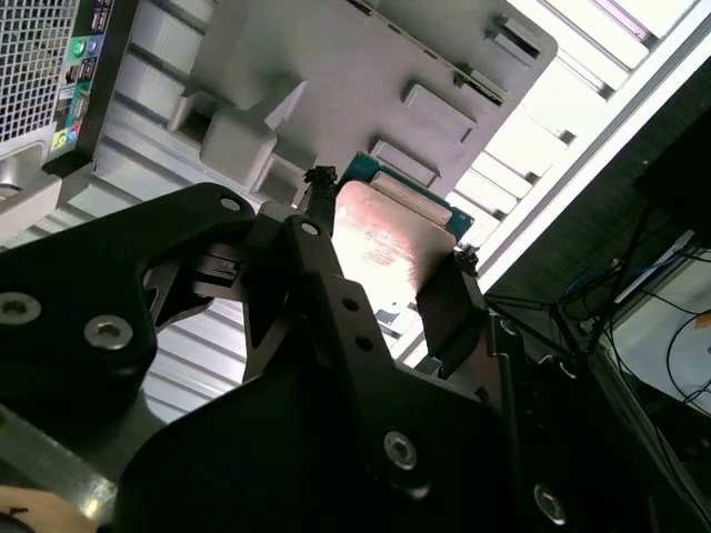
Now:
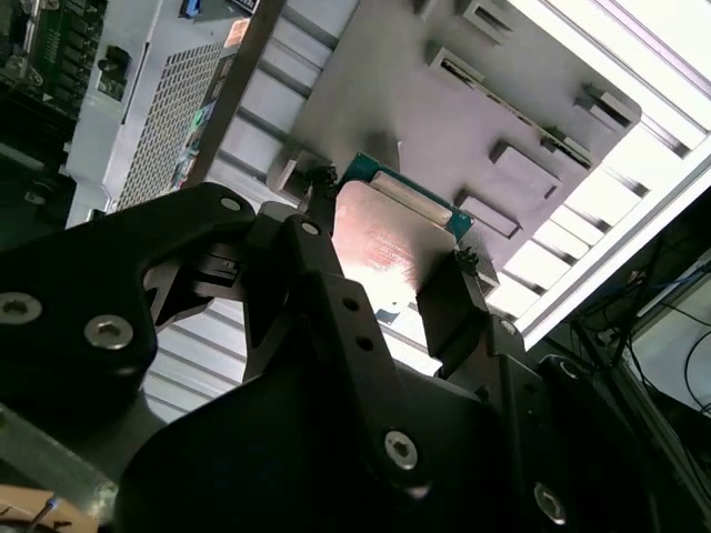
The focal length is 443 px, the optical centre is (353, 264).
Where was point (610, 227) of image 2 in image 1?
[538, 177]
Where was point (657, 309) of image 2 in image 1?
[637, 296]
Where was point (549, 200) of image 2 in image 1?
[466, 145]
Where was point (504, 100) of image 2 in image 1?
[406, 30]
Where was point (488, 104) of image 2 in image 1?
[392, 38]
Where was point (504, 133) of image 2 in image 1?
[415, 72]
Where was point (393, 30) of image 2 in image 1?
out of view
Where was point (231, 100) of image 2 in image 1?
[120, 35]
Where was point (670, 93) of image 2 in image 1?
[588, 26]
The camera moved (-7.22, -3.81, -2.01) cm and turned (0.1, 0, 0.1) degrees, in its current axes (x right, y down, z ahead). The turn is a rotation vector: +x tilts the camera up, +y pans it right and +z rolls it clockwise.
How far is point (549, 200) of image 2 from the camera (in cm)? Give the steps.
In image 1: (466, 145)
Lens distortion: small
Without the rotation = (466, 145) rotated by (-0.1, 0, -0.1) degrees = (466, 146)
Shift in x = 466 - 549 = -83 px
Pixels from centre = 466 - 353 = 113 px
Depth = (focal length * move right - pixels from centre * move ahead) / shift = (443 * (-7.22) - 113 * (-2.01)) / (-83) = (-3198.46 - (-227.13)) / (-83) = -2971.33 / (-83) = 35.8 cm
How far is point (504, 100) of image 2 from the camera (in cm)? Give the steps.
In image 1: (406, 30)
Lens distortion: small
Without the rotation = (406, 30) rotated by (-0.1, 0, -0.1) degrees = (406, 31)
Shift in x = 406 - 504 = -98 px
Pixels from centre = 406 - 353 = 53 px
Depth = (focal length * move right - pixels from centre * move ahead) / shift = (443 * (-7.22) - 53 * (-2.01)) / (-98) = (-3198.46 - (-106.53)) / (-98) = -3091.93 / (-98) = 31.6 cm
